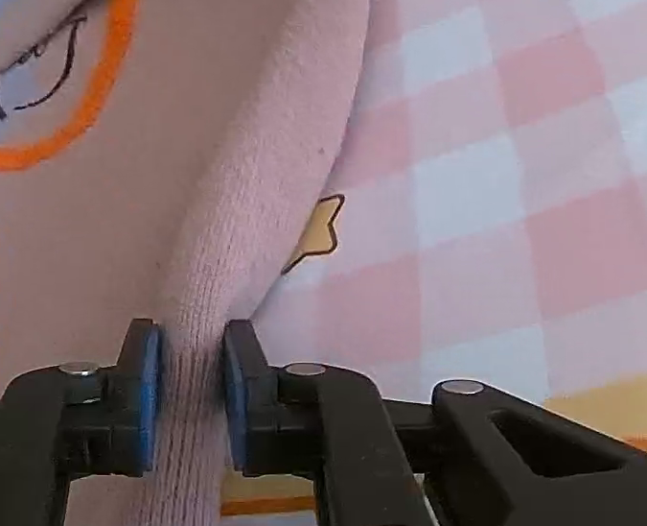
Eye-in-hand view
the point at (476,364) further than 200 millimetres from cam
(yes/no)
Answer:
no
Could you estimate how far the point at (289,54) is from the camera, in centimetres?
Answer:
18.6 centimetres
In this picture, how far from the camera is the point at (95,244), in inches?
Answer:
8.1 inches
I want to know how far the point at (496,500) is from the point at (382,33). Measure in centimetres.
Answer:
17.2 centimetres
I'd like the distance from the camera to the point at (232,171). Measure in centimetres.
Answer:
16.6 centimetres
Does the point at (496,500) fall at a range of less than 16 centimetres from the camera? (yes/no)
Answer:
yes
